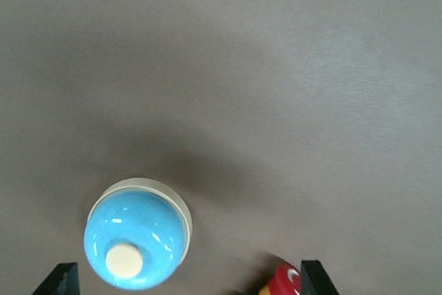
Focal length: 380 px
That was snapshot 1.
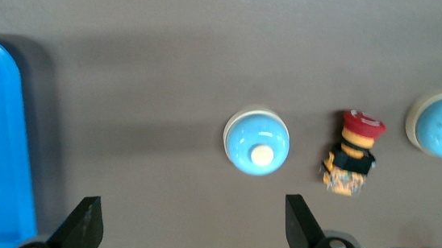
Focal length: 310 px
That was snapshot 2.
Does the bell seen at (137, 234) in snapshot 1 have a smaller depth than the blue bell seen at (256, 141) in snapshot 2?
yes
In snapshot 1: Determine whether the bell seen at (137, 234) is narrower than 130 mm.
yes
